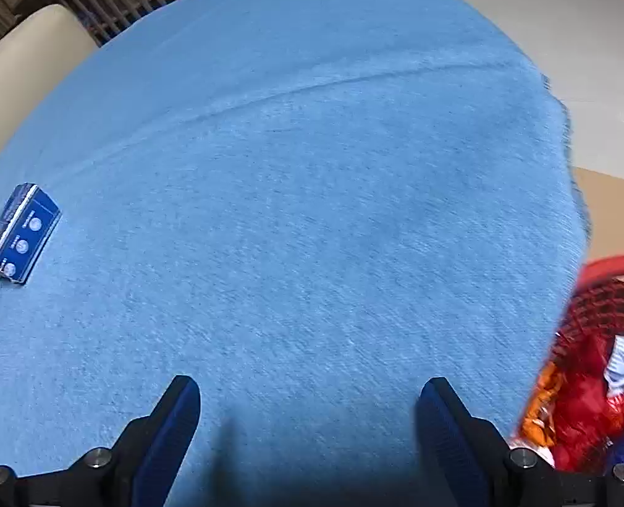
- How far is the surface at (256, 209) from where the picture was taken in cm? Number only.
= 21.1
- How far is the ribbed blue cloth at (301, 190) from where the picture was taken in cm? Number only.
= 20.6
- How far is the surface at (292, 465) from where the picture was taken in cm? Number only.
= 13.6
